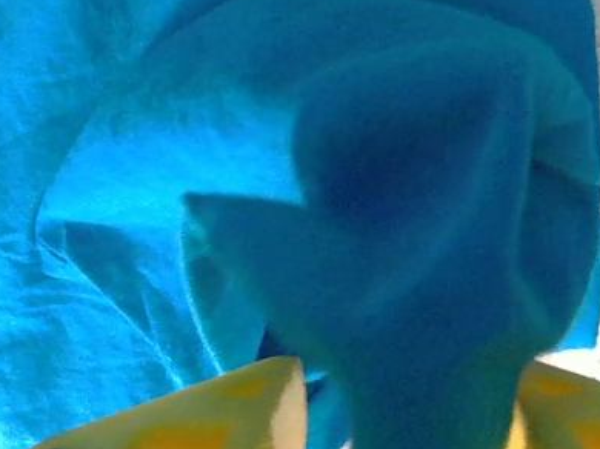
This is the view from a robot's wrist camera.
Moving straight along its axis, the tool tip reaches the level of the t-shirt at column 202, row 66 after 0.053 m.
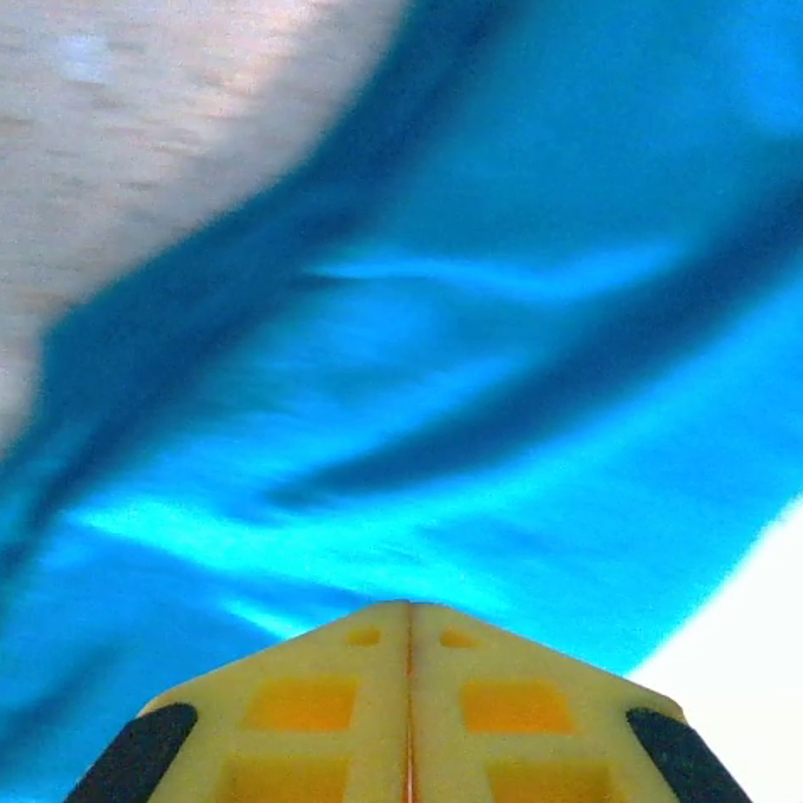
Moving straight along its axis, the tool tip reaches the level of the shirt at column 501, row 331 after 0.064 m.
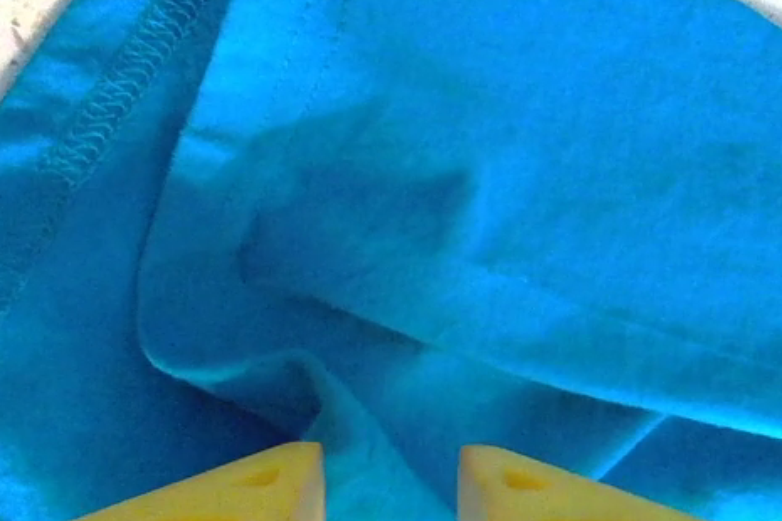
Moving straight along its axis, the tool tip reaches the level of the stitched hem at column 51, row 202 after 0.040 m.
